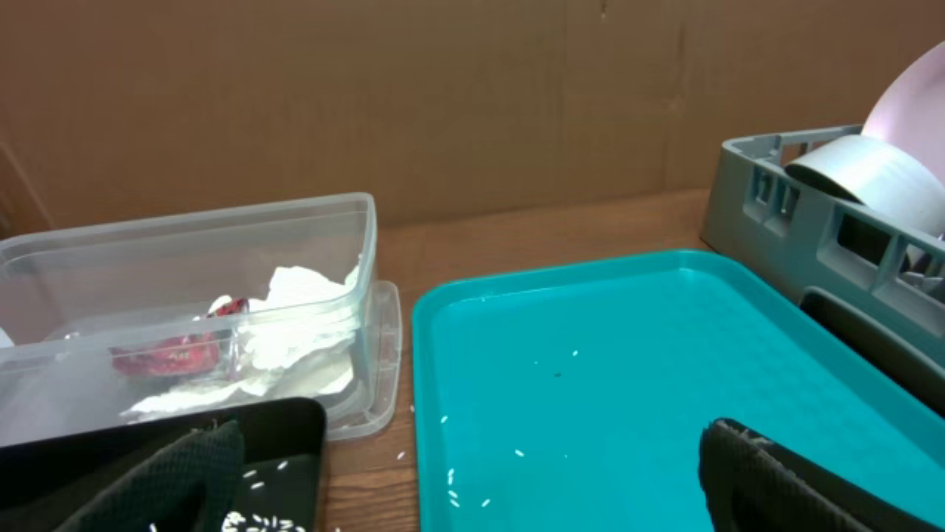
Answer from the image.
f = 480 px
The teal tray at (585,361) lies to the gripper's right.
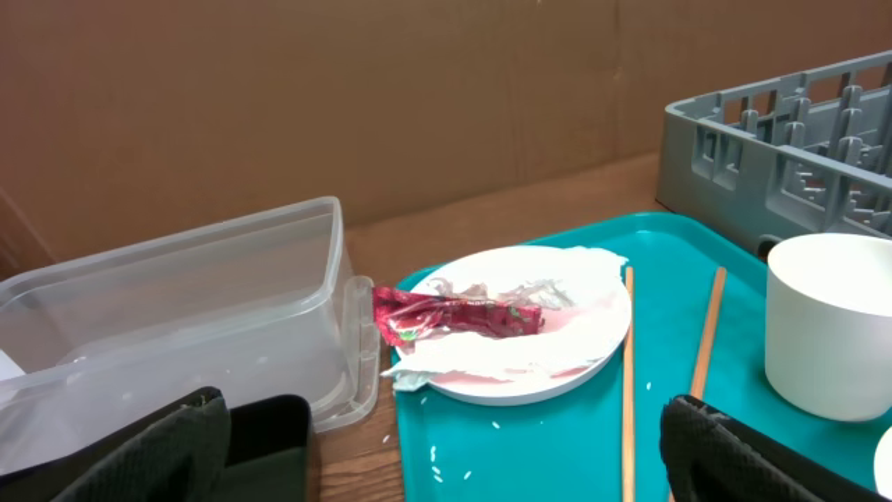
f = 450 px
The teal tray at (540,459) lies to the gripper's right.
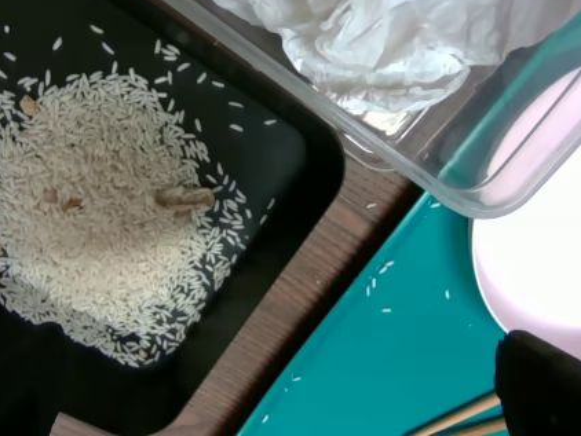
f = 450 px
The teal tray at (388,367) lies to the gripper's right.
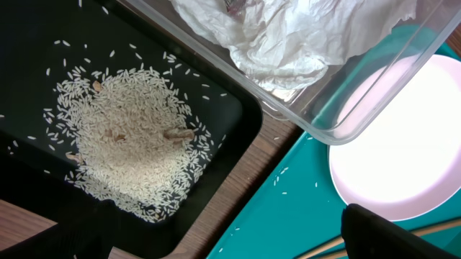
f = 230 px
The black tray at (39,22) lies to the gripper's left.
